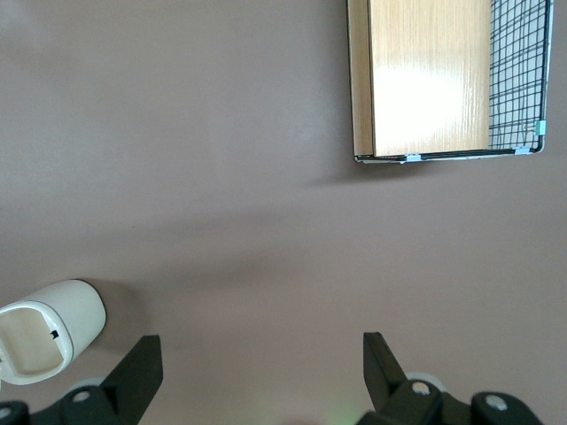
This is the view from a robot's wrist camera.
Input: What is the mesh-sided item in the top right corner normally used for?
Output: Holding or storing things
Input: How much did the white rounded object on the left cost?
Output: Can't tell from the photo
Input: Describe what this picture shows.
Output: Two black gripper fingers reach over a plain greyish surface, with a white cylindrical object at the left and a wire basket holding a light wooden item at the top right.
Input: If you measured straight from the spot at pixel 115,122 to the wooden box located at 434,80 with a ruler, what would you get? [m] No need to be exact. Just the number.
Output: 0.53
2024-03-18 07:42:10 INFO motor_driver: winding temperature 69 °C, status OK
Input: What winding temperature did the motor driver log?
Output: 69 °C
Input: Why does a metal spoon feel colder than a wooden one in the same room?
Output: Metal conducts heat away from your hand faster than wood does.
Input: What's the depth of the wooden box located at 434,80 in this frame? [m] No need to be exact. Just the number.
Output: 0.45
